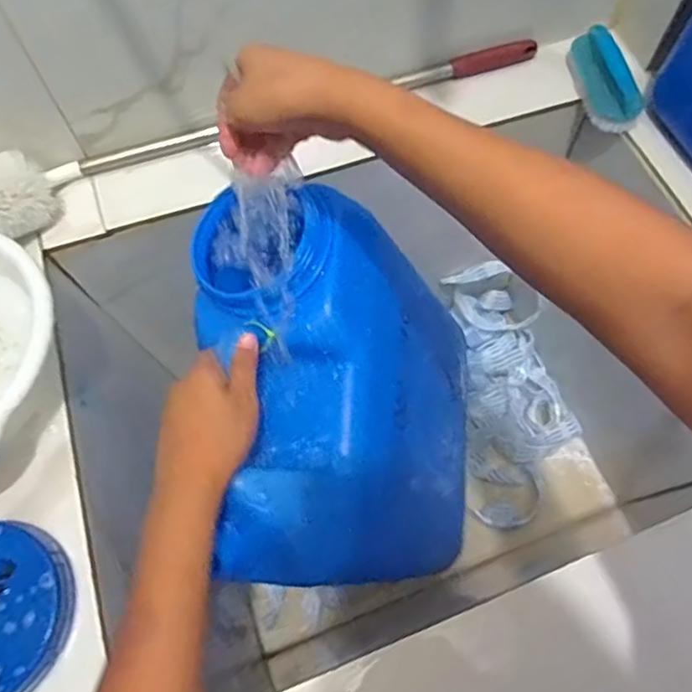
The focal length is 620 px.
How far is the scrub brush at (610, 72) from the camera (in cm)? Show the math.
Opposite edges: (582, 34), (627, 130)
Physical size across the view ≈ 11.2 cm
Size in pixels = √((627 − 582)² + (130 − 34)²) = 106 px
Depth = focal length × physical size ÷ size in pixels = 620 × 11.2 ÷ 106 = 65.5 cm
